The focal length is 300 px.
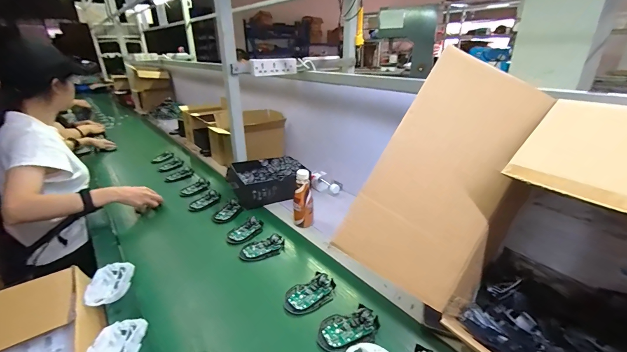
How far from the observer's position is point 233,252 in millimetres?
755

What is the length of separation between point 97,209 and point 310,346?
2.440ft

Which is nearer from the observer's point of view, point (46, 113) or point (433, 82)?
point (433, 82)

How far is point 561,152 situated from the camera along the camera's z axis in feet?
1.26

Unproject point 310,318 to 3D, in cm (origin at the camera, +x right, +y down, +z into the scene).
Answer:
(-0.6, 27.2, 56.0)

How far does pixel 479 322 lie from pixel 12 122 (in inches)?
49.45

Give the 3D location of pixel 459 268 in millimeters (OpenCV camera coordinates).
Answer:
(203, 128, 409)

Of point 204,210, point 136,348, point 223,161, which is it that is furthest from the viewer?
point 223,161

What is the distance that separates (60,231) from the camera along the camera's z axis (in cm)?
91.9

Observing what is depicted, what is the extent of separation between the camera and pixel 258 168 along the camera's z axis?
1.06m

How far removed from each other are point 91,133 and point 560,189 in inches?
81.76

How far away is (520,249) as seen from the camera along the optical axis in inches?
19.44

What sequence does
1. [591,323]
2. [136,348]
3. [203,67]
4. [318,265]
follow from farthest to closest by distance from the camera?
[203,67], [318,265], [136,348], [591,323]

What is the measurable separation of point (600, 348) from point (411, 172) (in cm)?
31.2

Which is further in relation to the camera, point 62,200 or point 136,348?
point 62,200

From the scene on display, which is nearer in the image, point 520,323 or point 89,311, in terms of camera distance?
point 520,323

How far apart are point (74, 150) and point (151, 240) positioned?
920 millimetres

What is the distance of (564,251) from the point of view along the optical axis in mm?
458

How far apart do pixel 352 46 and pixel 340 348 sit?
1.10 m

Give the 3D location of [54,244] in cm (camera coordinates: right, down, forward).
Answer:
(-78.4, 20.7, 89.3)

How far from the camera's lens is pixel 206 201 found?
97.7 centimetres

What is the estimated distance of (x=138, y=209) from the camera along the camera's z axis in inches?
36.59

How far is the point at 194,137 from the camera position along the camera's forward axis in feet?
5.20
